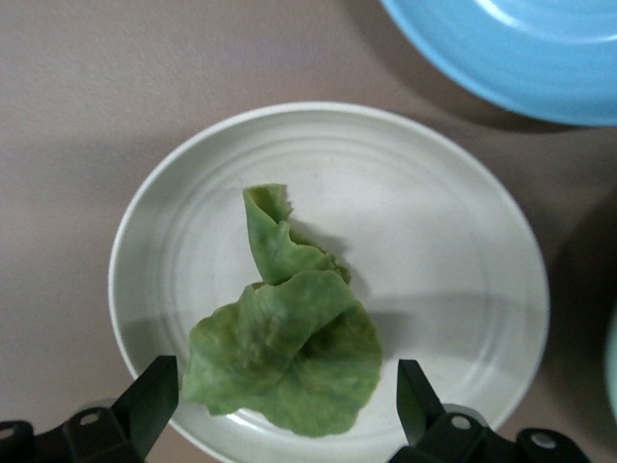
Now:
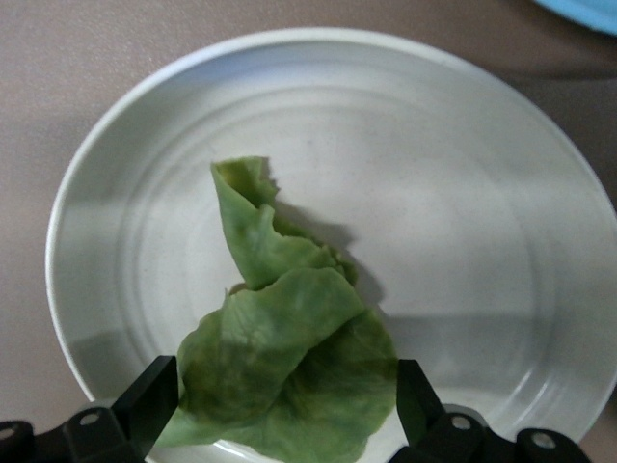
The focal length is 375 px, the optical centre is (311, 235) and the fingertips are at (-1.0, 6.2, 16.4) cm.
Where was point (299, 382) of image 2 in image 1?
[301, 360]
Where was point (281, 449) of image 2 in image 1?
[288, 415]
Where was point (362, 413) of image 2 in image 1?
[353, 388]
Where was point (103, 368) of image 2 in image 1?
[142, 347]
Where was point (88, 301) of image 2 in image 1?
[135, 295]
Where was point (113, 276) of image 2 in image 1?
[155, 276]
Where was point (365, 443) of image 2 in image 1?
[356, 415]
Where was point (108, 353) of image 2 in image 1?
[146, 335]
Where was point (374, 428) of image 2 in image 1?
[363, 402]
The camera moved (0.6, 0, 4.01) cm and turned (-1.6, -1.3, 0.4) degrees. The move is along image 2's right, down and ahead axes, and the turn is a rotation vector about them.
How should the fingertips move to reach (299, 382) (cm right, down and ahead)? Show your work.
In image 1: (301, 360)
Lens distortion: small
Without the rotation = (301, 360) rotated by (1.6, 1.3, -0.4) degrees = (310, 348)
Shift in y = 348 - 382 = -34 px
Pixels from centre = 348 - 235 = 113 px
Depth = (focal length * move down - pixels from centre * move ahead) / shift = (375 * 0 - 113 * 4.01) / (-34) = (0 - 453.13) / (-34) = -453.13 / (-34) = 13.3 cm
Right of the camera = (x - centre x) * depth / focal length = (299 - 311) * 13.3 / 375 = -0.4 cm
Down from the camera = (y - centre y) * depth / focal length = (382 - 235) * 13.3 / 375 = 5.2 cm
Offset = (right, down, depth) - fingertips = (-0.4, 5.2, 13.3) - (-1.0, 6.2, 16.4) = (0.6, -1.0, -3.1) cm
Between the fingers? maybe
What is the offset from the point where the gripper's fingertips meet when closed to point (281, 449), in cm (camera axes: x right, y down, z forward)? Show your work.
In image 1: (288, 415)
Lens distortion: small
Without the rotation = (288, 415) rotated by (1.6, 1.3, -0.4) degrees = (298, 402)
Shift in y = 402 - 449 = -47 px
Pixels from centre = 402 - 235 = 167 px
Depth = (focal length * move down - pixels from centre * move ahead) / shift = (375 * 0 - 167 * 4.01) / (-47) = (0 - 669.67) / (-47) = -669.67 / (-47) = 14.2 cm
Right of the camera = (x - centre x) * depth / focal length = (281 - 311) * 14.2 / 375 = -1.1 cm
Down from the camera = (y - centre y) * depth / focal length = (449 - 235) * 14.2 / 375 = 8.1 cm
Offset = (right, down, depth) - fingertips = (-1.1, 8.1, 14.2) - (-1.0, 6.2, 16.4) = (-0.1, 1.9, -2.2) cm
Between the fingers? maybe
